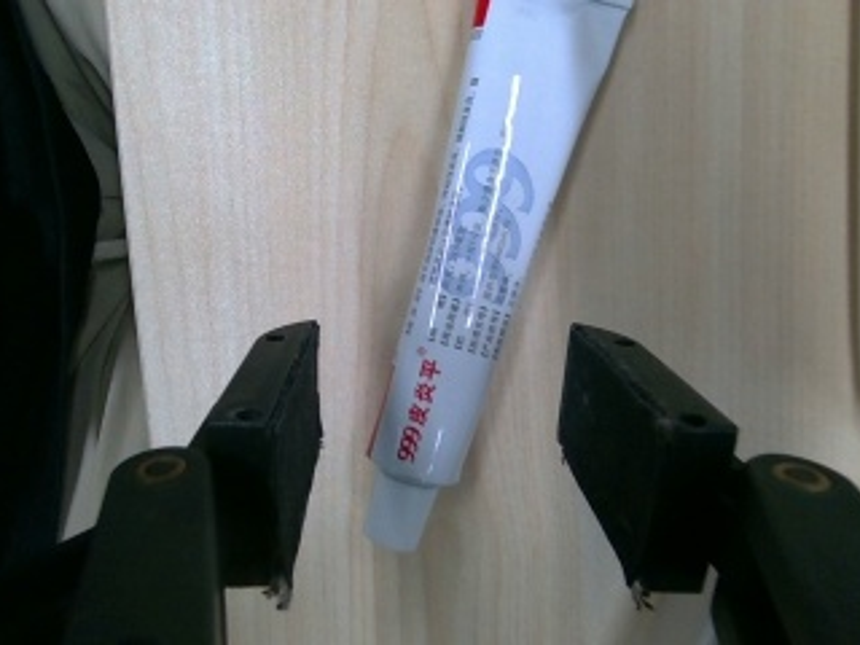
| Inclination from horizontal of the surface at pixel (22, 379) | 62 deg |
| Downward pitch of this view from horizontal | 84 deg |
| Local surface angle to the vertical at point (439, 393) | 87 deg |
